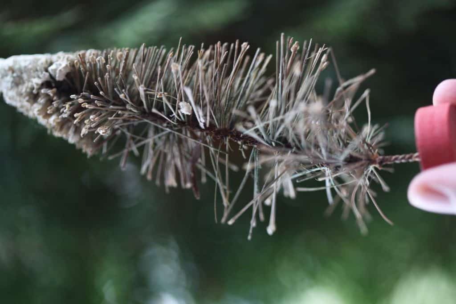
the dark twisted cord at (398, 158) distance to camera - 20 centimetres
